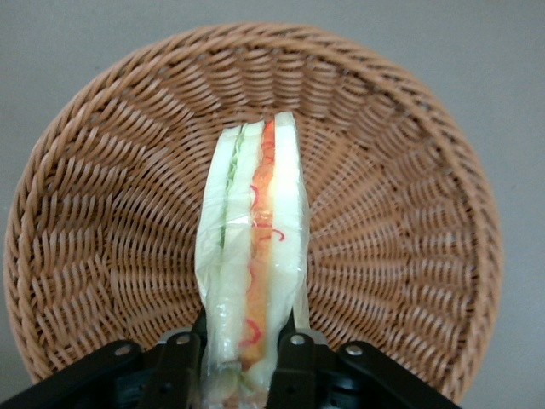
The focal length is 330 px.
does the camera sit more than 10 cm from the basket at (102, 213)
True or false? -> true
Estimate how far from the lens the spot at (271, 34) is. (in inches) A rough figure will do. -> Approximately 7 in.
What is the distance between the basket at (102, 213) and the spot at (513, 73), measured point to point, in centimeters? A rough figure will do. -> Somewhere around 32 cm.
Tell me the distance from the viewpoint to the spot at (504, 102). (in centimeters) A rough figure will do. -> Roughly 25 cm.
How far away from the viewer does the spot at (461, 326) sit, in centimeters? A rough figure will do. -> The depth is 20 cm.
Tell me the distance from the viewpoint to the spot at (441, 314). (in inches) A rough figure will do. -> Close to 8 in.
